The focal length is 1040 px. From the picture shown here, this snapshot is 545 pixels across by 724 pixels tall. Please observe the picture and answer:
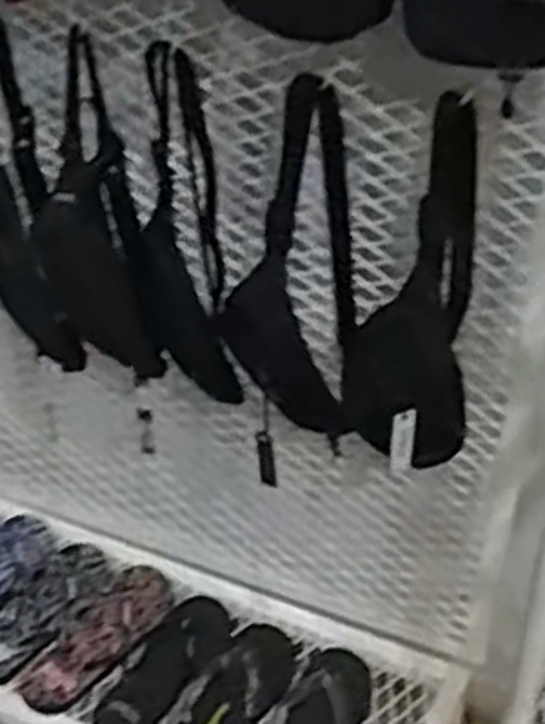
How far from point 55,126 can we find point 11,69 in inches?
2.95

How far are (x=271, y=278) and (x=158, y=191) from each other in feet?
0.632

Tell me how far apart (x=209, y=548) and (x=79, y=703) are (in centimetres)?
27.7

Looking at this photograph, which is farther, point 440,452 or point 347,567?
point 347,567

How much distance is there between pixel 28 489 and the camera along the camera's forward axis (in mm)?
1624

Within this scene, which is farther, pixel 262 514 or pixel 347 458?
pixel 262 514

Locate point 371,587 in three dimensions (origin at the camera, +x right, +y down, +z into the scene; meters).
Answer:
(0.134, 0.305, 1.390)

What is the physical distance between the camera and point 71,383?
1.429 m

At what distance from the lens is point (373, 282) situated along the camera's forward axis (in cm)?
116.3

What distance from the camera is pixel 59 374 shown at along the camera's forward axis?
4.645ft

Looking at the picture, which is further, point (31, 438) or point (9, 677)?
point (31, 438)

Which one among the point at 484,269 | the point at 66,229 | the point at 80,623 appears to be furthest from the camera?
the point at 80,623

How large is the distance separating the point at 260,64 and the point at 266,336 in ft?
0.978

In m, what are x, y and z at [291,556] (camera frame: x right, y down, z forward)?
(0.027, 0.268, 1.423)

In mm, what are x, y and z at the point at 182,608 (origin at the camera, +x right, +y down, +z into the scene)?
(-125, 347, 1460)

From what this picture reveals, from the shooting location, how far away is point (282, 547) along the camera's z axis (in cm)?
141.9

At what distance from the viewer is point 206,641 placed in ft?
4.620

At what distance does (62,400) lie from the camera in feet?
4.831

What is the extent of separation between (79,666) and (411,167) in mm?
804

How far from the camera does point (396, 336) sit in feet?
3.570

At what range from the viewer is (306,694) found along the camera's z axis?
1.340m

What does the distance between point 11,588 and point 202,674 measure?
323 mm

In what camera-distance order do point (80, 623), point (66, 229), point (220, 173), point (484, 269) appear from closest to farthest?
point (484, 269), point (220, 173), point (66, 229), point (80, 623)
